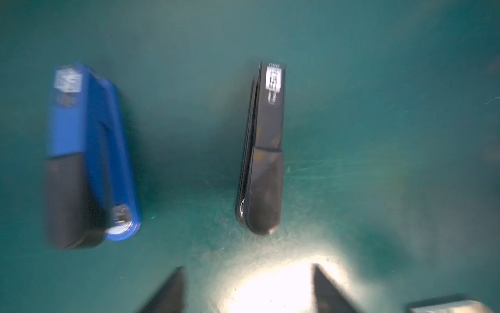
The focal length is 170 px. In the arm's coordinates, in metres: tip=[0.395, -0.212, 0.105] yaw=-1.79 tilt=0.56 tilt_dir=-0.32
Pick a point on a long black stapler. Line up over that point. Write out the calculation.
Long black stapler: at (261, 180)
Spot straight below the gripper: (239, 227)
Offset right in the image ≈ 0.016 m
Offset up in the image ≈ 0.046 m
Image right, in the arm's axes = (cos(yaw), sin(yaw)) = (cos(-1.79), sin(-1.79)) = (-0.217, -0.976)
Image up, in the arm's axes = (-sin(yaw), cos(yaw)) = (0.976, -0.217)
Move = offset right × image right + offset up × image up = 0.016 × (-0.217, -0.976) + 0.046 × (0.976, -0.217) = (0.041, -0.026) m
Goal = tip + move = (0.395, -0.212) + (0.041, -0.026) = (0.436, -0.238) m
Length of the move = √(0.041² + (-0.026)²) = 0.049 m
Lined up already (within 0.02 m)? 0.049 ≥ 0.02, so no
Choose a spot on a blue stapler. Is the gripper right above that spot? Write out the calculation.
Blue stapler: at (91, 205)
Spot straight below the gripper: (239, 227)
Offset right in the image ≈ -0.113 m
Offset up in the image ≈ 0.029 m
Image right, in the arm's axes = (cos(yaw), sin(yaw)) = (cos(-1.79), sin(-1.79)) = (-0.217, -0.976)
Image up, in the arm's axes = (-sin(yaw), cos(yaw)) = (0.976, -0.217)
Move = offset right × image right + offset up × image up = -0.113 × (-0.217, -0.976) + 0.029 × (0.976, -0.217) = (0.053, 0.104) m
Goal = tip + move = (0.395, -0.212) + (0.053, 0.104) = (0.448, -0.108) m
Length of the move = √(0.053² + 0.104²) = 0.117 m
Lined up (within 0.02 m)? 0.117 ≥ 0.02, so no
